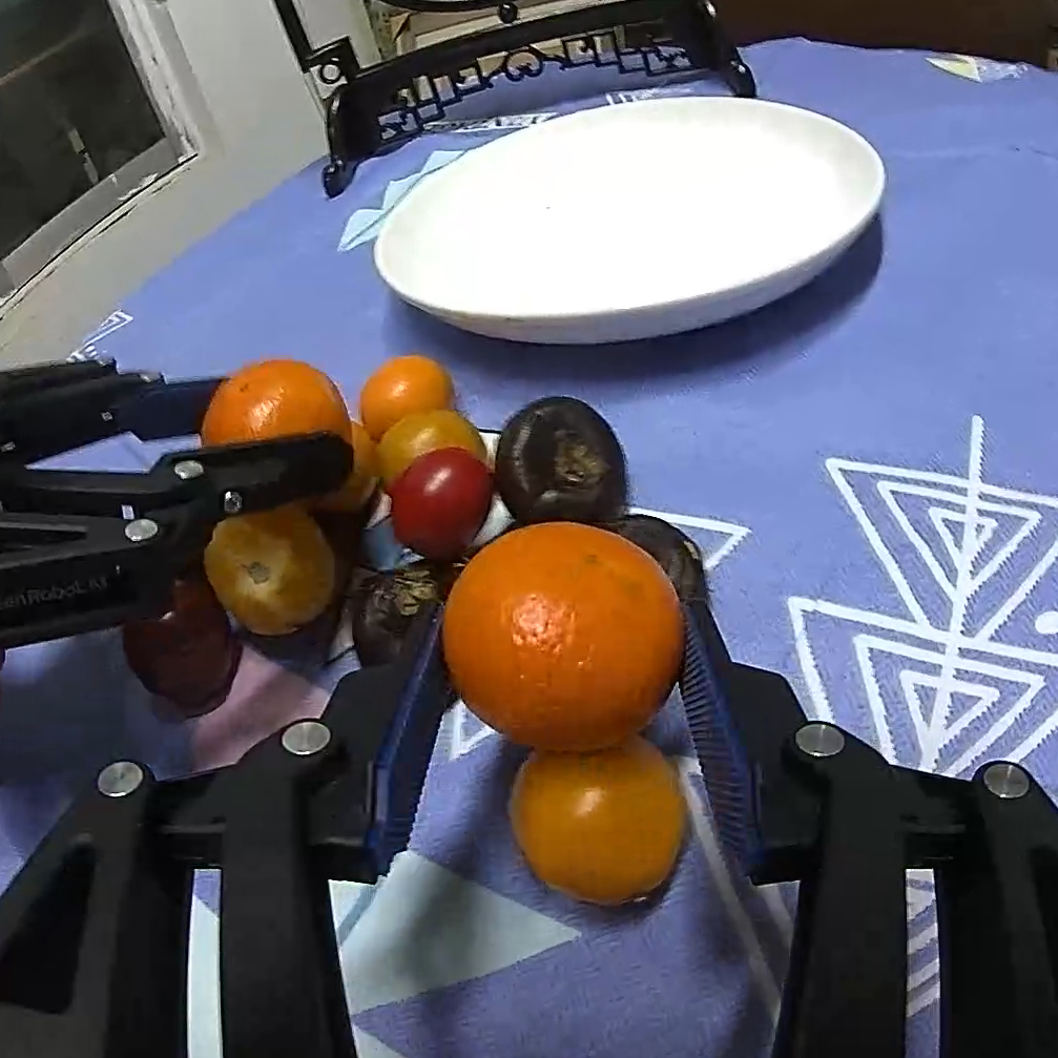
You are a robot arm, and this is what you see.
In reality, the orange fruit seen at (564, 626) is 4.1 cm wide.
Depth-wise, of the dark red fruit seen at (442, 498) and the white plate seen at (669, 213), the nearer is the dark red fruit.
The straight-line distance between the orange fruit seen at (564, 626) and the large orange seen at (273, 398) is 11.0 cm.
